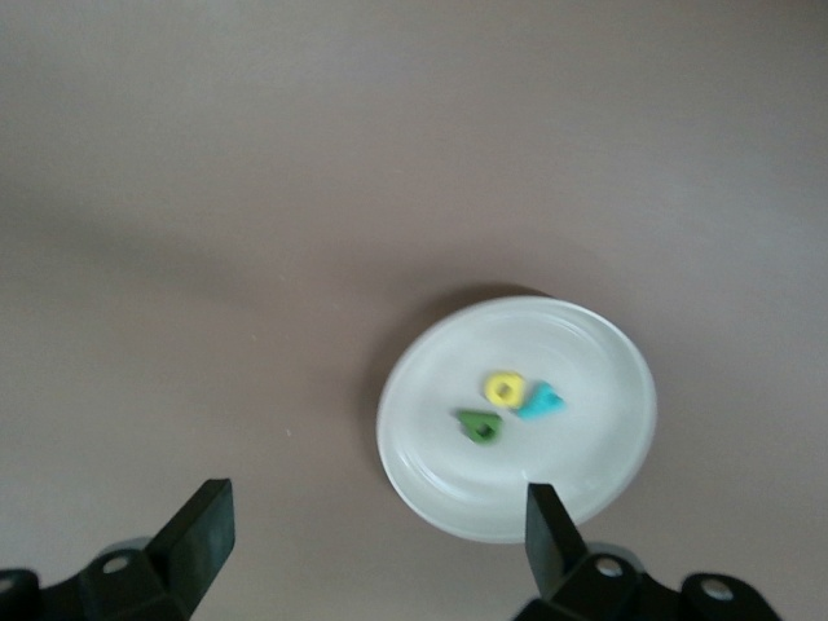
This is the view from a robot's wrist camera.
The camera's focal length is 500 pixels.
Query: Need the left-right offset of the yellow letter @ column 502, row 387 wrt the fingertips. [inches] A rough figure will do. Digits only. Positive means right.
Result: 3
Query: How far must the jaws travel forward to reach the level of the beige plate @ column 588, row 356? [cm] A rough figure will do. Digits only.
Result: 19
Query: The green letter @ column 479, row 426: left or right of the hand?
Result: right
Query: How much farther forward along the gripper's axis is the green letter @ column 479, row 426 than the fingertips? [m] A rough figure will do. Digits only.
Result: 0.20
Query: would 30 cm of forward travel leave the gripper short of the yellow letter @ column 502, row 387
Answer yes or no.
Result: No.
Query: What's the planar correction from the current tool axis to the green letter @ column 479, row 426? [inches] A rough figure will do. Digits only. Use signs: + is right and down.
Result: (2, 2)
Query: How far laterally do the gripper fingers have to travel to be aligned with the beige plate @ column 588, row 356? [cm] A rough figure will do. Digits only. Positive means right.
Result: 13
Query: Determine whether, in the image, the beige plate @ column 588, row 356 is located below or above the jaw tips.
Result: Above.
